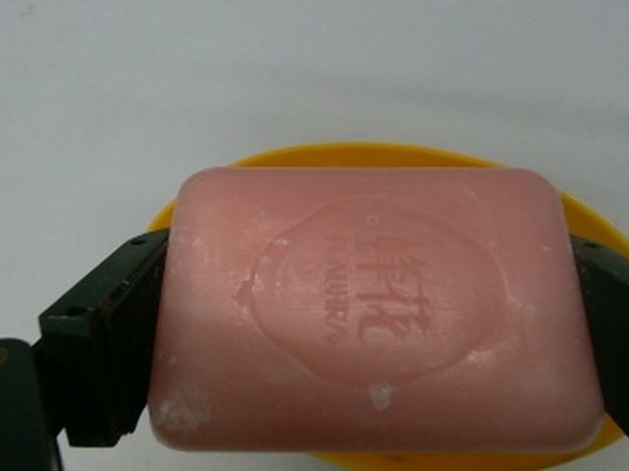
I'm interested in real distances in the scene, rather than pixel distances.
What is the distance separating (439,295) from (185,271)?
45mm

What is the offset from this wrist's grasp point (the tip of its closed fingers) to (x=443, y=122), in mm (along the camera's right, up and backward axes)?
(41, 51, -57)

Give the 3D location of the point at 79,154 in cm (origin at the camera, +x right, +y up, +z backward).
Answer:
(-11.0, 3.8, -20.0)

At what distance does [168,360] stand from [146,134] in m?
0.15

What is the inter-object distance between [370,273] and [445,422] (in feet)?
0.09

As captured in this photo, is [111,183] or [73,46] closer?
[111,183]

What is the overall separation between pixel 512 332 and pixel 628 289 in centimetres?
2.0

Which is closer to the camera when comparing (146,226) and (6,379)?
(6,379)

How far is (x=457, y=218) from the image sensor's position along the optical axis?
0.258ft

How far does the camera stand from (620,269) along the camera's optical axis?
0.244 ft

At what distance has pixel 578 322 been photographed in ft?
0.25

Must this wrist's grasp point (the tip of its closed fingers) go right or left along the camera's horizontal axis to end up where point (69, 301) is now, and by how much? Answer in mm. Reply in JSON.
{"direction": "left", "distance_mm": 49}

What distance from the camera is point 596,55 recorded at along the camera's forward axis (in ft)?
0.54

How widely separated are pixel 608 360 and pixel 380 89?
136mm

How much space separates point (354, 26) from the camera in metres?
0.19

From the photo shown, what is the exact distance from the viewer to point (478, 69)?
0.17 m

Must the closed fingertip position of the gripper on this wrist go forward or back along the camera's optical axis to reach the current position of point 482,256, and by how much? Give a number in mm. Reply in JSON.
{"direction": "back", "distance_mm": 36}

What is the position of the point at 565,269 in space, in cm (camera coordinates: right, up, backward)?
(4.6, -0.6, -7.7)

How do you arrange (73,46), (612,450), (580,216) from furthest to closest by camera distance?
1. (73,46)
2. (580,216)
3. (612,450)

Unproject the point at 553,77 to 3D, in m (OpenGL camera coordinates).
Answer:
(0.093, 0.062, -0.164)

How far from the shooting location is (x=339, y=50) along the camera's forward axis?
0.19m

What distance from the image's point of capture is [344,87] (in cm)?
18.1

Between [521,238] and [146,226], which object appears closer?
[521,238]

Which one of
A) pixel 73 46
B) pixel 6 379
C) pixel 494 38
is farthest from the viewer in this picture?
pixel 73 46

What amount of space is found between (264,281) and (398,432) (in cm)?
3.3

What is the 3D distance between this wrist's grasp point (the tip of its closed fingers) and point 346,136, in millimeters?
79

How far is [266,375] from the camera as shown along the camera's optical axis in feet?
0.23
